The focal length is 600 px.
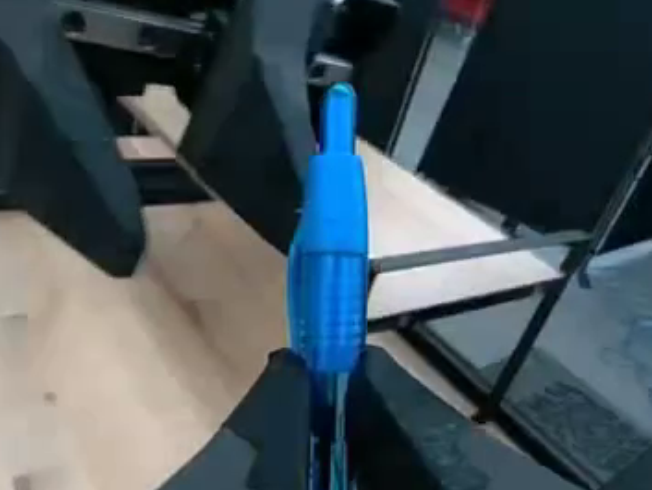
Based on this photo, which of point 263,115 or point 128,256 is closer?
point 128,256

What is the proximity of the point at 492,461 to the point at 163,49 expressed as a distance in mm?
137

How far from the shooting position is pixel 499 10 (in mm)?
2869

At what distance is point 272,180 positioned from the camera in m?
0.137

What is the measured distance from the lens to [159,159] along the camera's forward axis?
2.508 ft

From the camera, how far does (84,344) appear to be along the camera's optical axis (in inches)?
17.78

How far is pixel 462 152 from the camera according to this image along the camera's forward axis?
3135 mm

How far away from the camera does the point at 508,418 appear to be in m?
0.501

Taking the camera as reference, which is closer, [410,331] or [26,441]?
[26,441]

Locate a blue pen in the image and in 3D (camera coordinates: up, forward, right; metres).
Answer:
[327, 250], at (-0.001, 0.098, 0.000)

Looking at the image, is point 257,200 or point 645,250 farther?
point 645,250

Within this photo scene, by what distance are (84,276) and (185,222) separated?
16.0 centimetres

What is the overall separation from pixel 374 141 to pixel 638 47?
131.4 cm

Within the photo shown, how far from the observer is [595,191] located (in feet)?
9.129

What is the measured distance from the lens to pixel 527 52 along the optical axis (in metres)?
2.832

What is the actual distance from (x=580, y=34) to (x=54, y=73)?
2.935 m

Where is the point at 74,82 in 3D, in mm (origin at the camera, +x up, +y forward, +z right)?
(30, 107, -46)

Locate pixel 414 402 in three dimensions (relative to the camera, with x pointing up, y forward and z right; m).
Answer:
(-0.021, 0.082, 0.012)
